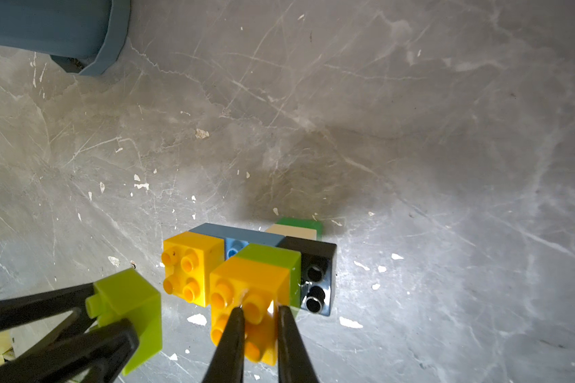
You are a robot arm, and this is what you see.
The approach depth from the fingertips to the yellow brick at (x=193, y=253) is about thirty millimetres.
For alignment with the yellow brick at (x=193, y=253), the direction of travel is left.
